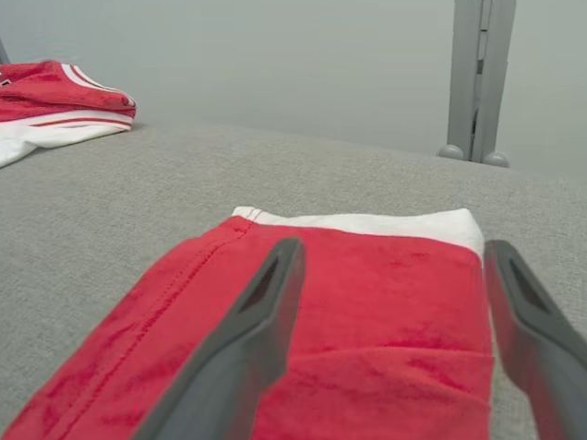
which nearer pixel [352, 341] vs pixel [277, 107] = pixel [352, 341]
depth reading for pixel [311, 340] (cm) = 17.2
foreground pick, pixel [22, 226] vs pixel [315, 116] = pixel [22, 226]
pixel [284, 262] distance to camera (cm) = 9.9
